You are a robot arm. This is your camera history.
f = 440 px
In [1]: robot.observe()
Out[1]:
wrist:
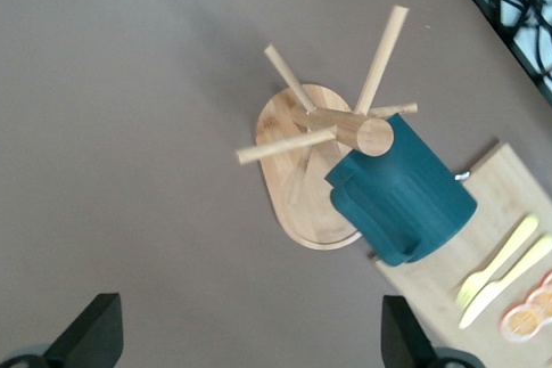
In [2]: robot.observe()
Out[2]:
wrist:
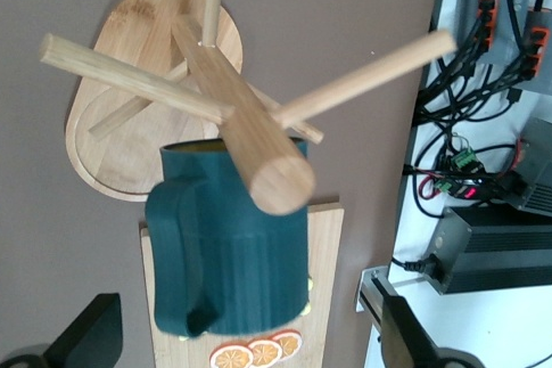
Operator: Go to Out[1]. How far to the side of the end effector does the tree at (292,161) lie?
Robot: Right: 2.7 centimeters
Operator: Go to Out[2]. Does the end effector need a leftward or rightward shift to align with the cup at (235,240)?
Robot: Left
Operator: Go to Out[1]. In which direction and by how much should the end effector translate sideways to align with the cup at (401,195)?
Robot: Right: 9.9 centimeters
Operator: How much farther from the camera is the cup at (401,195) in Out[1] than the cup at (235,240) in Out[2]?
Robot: 11.2 centimeters
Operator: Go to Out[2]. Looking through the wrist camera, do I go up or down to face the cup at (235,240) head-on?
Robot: Up
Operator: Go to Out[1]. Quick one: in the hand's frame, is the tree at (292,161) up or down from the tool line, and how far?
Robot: Up: 1.9 centimeters
